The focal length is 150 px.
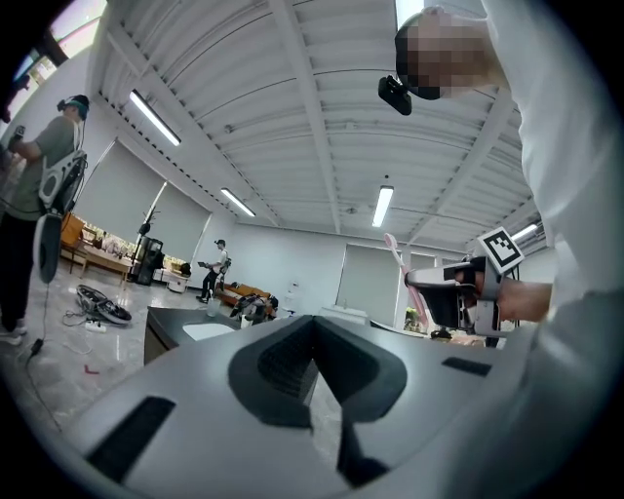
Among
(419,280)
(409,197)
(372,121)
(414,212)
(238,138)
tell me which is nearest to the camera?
(419,280)

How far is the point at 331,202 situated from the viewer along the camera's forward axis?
275.2 cm

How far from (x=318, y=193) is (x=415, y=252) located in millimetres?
3140

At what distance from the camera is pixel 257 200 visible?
11.692ft

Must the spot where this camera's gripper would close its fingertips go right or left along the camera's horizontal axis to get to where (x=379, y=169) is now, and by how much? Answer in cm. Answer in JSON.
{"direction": "right", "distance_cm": 101.2}

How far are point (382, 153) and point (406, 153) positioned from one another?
314mm

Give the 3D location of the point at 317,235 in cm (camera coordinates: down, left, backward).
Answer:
(-36.1, -17.2, -441.8)

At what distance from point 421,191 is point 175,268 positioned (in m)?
6.18

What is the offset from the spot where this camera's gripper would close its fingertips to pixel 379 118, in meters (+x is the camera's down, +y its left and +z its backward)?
(-1.500, -0.754, -1.136)

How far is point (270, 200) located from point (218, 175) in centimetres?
141.3

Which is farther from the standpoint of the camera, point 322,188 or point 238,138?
point 322,188

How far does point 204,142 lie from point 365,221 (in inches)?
148.50

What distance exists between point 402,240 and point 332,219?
6.451 feet

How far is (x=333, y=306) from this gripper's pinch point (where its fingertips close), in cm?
368.8

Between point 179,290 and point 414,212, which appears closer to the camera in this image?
point 414,212

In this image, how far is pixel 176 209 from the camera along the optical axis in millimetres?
3268

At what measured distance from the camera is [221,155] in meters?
2.24

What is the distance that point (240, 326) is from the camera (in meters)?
0.81

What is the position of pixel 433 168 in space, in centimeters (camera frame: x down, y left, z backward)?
(-112.1, -171.9, -157.9)

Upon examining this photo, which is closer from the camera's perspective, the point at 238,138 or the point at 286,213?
the point at 238,138

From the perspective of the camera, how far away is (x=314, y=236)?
442.6cm

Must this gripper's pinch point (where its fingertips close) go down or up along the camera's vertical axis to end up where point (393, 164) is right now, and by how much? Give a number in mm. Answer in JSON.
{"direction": "up", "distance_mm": 1244}

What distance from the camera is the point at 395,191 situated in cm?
227.9

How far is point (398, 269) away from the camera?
144.65 inches

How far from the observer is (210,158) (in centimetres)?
219.7

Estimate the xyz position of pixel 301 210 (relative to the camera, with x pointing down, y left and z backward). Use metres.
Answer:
(-0.975, 0.258, -3.766)

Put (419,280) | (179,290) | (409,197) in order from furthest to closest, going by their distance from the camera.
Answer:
1. (179,290)
2. (409,197)
3. (419,280)
